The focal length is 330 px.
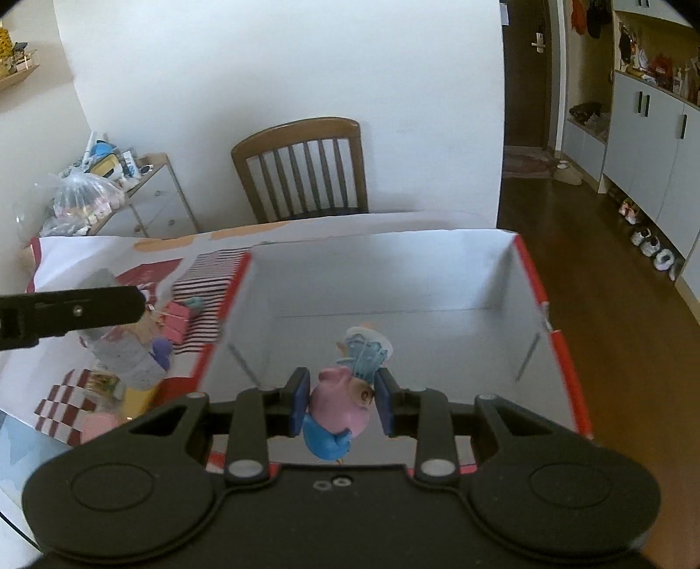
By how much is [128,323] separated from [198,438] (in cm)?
8.2

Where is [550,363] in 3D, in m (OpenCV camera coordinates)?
(0.154, 0.048, 0.205)

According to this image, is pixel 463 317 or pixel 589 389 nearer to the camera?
pixel 463 317

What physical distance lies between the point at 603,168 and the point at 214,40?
8.059 ft

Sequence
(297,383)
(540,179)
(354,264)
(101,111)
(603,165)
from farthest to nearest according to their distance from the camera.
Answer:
(540,179)
(603,165)
(101,111)
(354,264)
(297,383)

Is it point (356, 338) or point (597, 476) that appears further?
point (356, 338)

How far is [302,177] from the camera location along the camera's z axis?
1142 mm

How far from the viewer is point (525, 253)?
262 mm

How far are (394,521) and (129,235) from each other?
3.722ft

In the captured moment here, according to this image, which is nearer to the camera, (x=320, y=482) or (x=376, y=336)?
(x=320, y=482)

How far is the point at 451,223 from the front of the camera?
1.585ft

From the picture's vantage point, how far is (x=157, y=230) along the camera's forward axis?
104.1 centimetres

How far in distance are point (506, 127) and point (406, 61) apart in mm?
1926

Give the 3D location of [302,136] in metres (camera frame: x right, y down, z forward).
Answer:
(-0.142, -0.554, 1.009)

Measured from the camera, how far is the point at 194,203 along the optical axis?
1.24 metres

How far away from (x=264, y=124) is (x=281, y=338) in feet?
3.07

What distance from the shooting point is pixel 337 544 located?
0.04 metres

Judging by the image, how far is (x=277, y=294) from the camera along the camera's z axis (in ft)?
1.21

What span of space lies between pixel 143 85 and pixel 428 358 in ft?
4.33

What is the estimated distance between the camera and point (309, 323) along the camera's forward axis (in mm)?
385

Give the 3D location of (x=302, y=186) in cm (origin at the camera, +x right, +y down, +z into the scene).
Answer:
(-15.6, -42.0, 116.1)

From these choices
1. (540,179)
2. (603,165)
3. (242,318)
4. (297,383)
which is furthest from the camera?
(540,179)

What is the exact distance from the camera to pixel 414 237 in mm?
306
